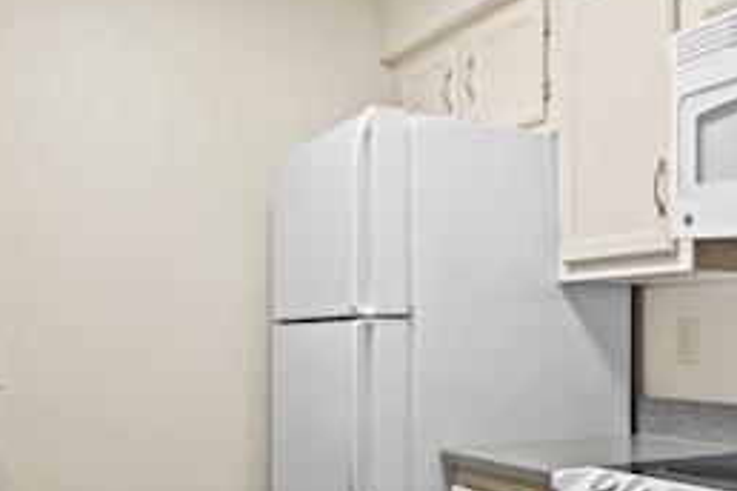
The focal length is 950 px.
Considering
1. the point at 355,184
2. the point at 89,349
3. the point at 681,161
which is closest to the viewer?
the point at 681,161

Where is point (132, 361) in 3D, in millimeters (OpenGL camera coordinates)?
(-661, -337, -2759)

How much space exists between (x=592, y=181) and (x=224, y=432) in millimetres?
1343

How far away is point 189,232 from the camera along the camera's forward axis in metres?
2.86

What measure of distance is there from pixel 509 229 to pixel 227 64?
1.14 m

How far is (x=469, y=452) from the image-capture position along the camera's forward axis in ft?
6.93

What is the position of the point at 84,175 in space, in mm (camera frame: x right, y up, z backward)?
(-778, 183, -2764)

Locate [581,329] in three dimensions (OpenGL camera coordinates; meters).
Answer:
(0.54, -0.21, -2.33)

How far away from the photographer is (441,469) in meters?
2.16

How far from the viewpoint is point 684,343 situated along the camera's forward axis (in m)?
2.29

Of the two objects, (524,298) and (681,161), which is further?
(524,298)

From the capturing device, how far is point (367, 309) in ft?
7.17

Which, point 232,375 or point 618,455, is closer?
point 618,455

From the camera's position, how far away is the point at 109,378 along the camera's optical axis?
273 centimetres

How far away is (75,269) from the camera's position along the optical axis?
273 cm

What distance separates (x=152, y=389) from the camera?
9.10 ft

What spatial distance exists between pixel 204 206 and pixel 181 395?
1.83ft

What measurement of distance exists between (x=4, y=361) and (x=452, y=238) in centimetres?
128

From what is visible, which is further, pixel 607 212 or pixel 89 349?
pixel 89 349

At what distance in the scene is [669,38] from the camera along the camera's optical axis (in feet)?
6.47

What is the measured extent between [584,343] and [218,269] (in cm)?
114

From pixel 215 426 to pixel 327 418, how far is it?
1.96 feet

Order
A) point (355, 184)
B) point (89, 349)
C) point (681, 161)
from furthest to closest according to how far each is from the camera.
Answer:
1. point (89, 349)
2. point (355, 184)
3. point (681, 161)
